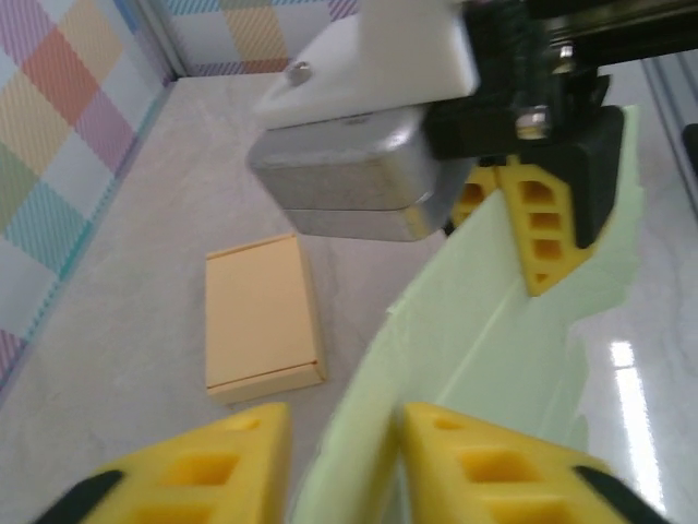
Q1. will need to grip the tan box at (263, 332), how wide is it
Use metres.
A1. It's about 0.106 metres across.

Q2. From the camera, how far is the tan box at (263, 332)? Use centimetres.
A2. Maybe 39.8 centimetres.

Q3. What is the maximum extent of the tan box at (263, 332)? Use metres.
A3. Probably 0.154 metres.

